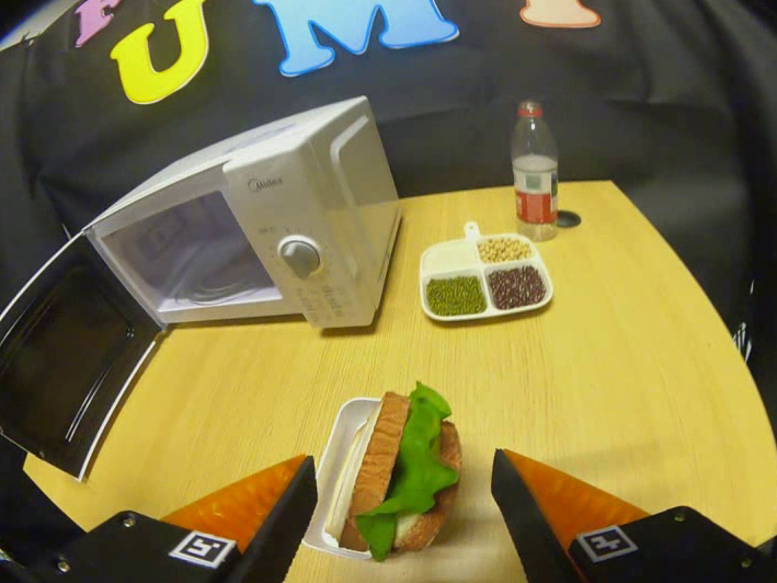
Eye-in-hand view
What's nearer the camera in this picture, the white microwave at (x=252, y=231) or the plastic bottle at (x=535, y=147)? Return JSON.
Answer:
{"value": "white microwave"}
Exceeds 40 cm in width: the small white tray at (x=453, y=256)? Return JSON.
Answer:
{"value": false}
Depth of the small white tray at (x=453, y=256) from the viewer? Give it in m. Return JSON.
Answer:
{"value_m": 0.464}
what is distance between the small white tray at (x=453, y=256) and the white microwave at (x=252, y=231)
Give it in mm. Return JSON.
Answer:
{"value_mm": 263}
